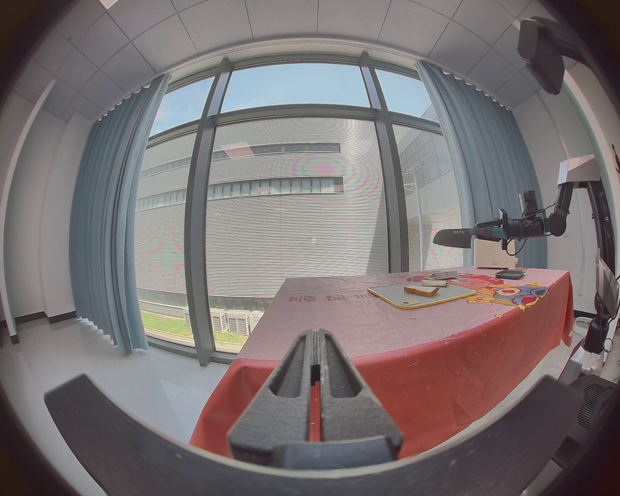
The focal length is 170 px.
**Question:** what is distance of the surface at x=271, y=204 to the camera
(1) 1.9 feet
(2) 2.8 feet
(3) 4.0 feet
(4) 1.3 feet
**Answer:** 3

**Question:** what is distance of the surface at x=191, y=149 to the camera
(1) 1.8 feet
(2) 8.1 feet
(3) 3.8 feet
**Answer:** 3

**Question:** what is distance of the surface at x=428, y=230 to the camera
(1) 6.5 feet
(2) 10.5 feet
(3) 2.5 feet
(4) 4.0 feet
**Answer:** 4

